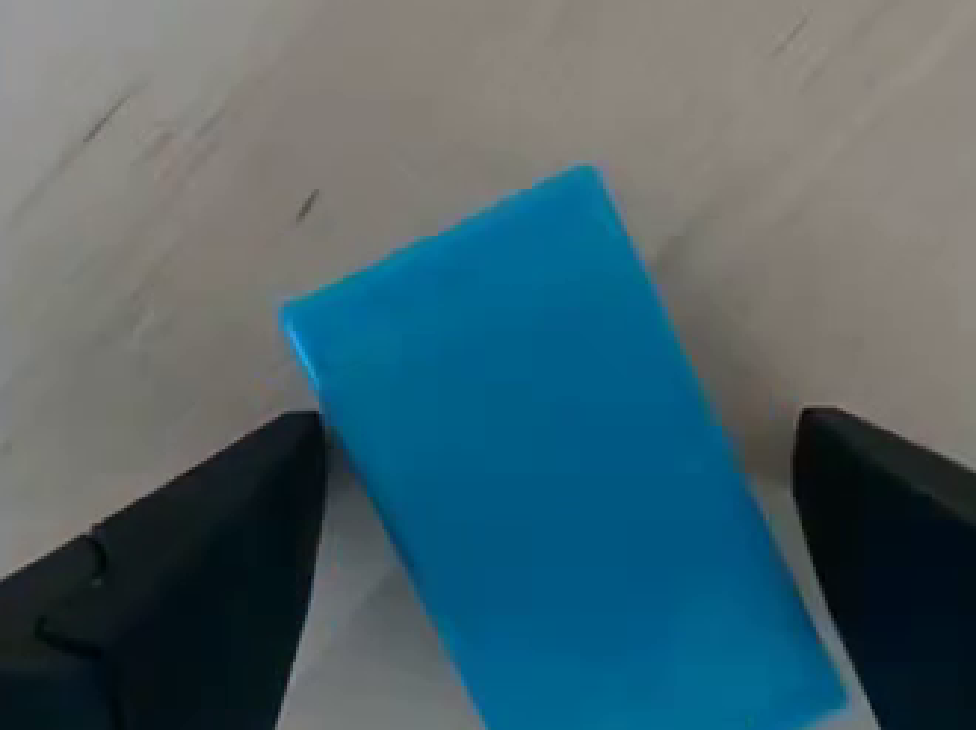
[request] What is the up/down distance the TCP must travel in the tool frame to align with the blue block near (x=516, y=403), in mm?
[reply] Up by 15 mm
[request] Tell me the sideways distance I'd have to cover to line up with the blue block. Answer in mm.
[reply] Left by 7 mm
